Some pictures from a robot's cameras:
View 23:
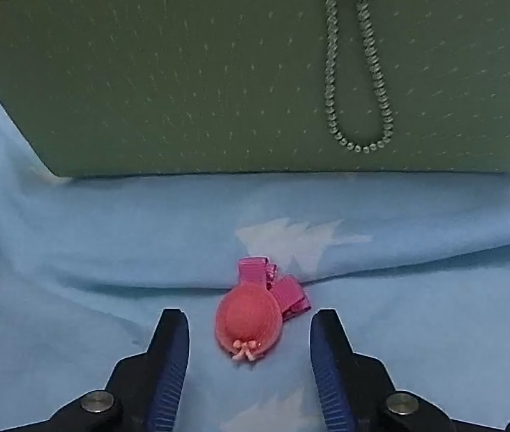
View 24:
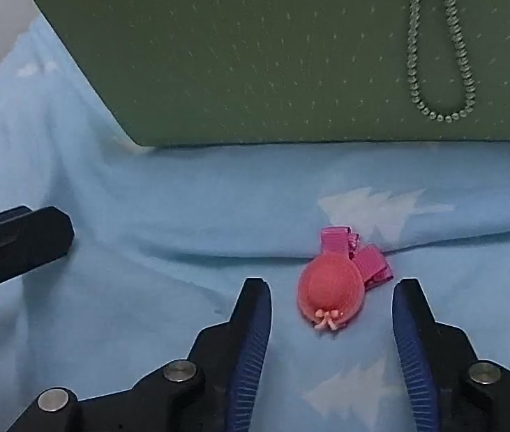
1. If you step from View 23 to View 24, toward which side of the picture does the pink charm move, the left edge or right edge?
right edge
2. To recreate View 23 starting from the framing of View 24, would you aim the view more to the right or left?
right
